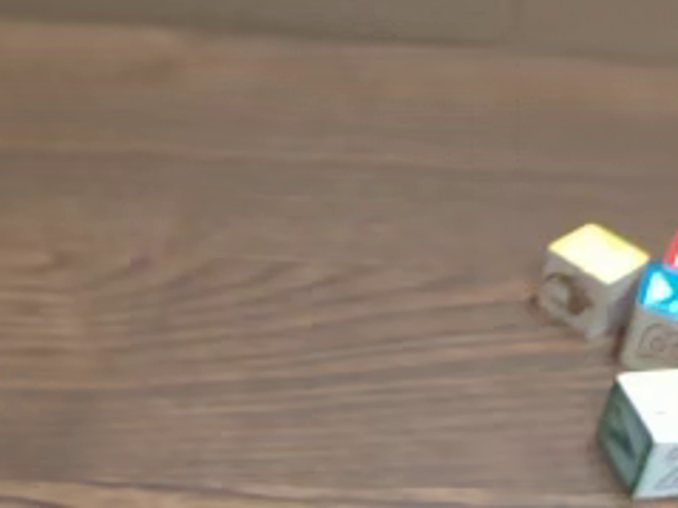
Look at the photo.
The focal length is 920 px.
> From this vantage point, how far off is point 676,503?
0.319 metres
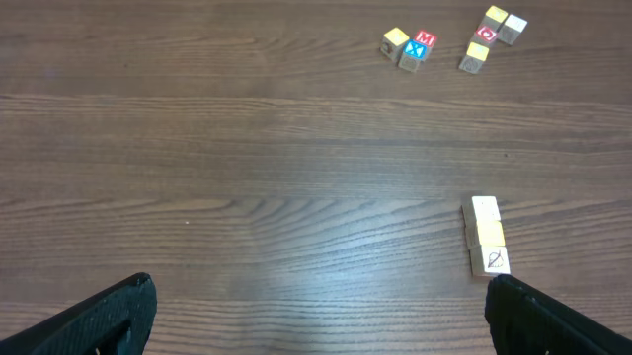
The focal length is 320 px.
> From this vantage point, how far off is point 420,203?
0.415 metres
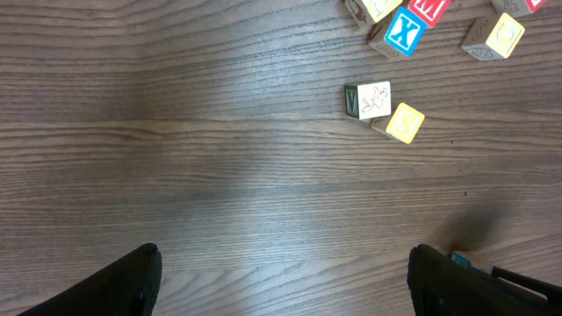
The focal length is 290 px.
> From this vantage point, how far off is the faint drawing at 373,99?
0.250 metres
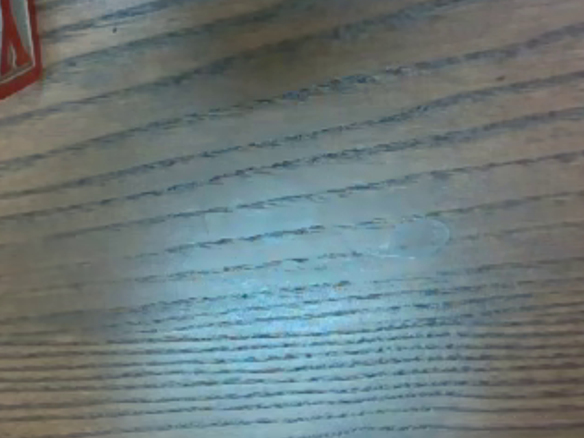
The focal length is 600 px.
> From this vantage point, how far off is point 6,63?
0.122 metres
